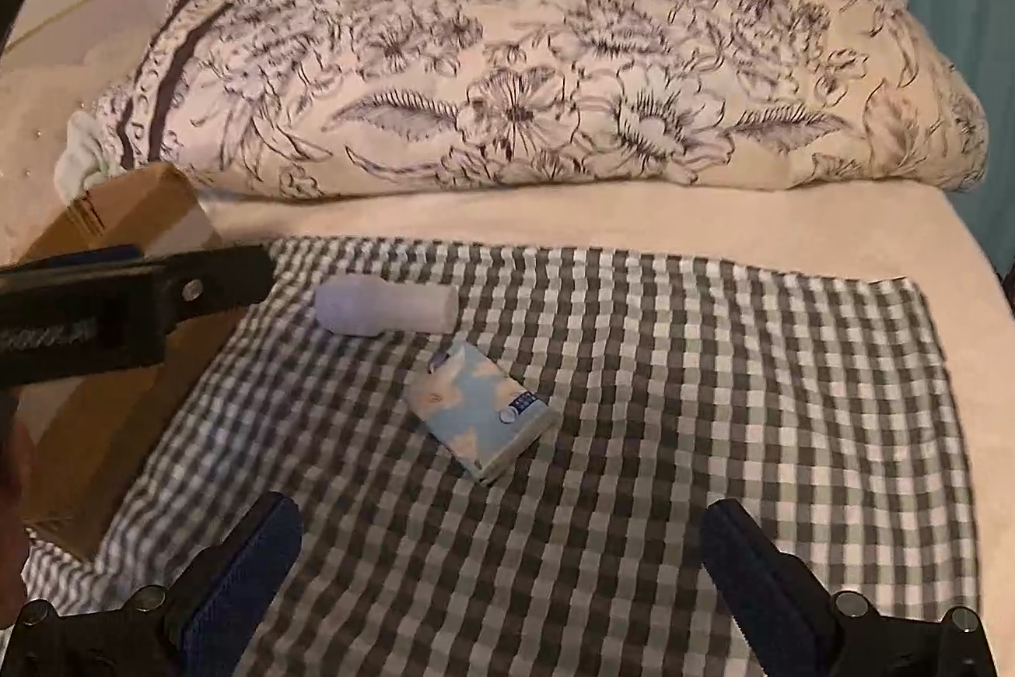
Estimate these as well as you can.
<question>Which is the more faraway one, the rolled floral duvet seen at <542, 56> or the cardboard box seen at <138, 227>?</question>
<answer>the rolled floral duvet</answer>
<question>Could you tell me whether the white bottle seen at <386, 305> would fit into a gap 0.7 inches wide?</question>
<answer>no</answer>
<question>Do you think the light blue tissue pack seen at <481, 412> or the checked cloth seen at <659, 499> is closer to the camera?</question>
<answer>the checked cloth</answer>
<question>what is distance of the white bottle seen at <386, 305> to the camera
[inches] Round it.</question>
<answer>about 12 inches</answer>
